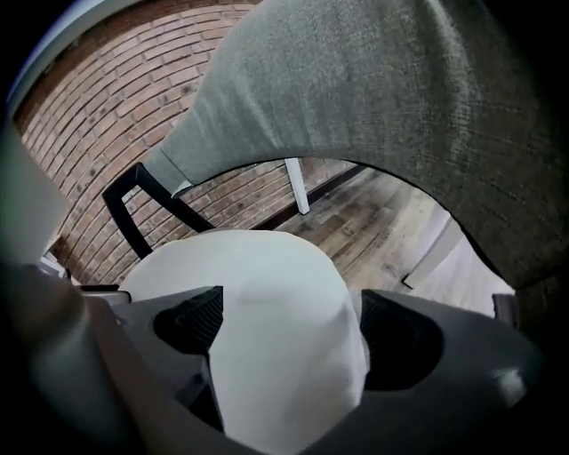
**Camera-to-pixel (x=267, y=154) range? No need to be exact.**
About 19 centimetres.

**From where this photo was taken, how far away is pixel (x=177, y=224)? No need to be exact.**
About 52 centimetres.

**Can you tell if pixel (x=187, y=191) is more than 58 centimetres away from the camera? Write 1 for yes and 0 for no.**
0

